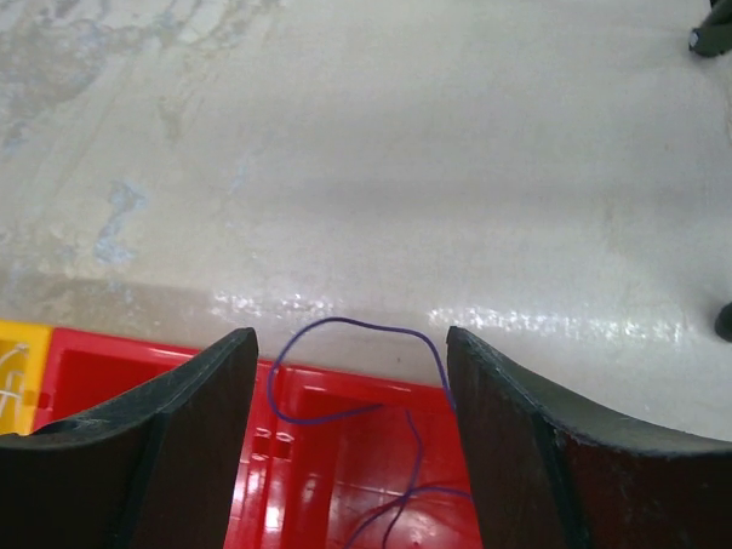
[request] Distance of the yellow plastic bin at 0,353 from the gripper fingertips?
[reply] Close to 215 mm.
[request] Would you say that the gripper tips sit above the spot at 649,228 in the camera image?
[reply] No.
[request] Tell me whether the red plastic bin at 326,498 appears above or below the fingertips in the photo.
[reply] The red plastic bin at 326,498 appears below the fingertips in the photo.
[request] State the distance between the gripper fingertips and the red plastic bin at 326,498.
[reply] Close to 153 mm.
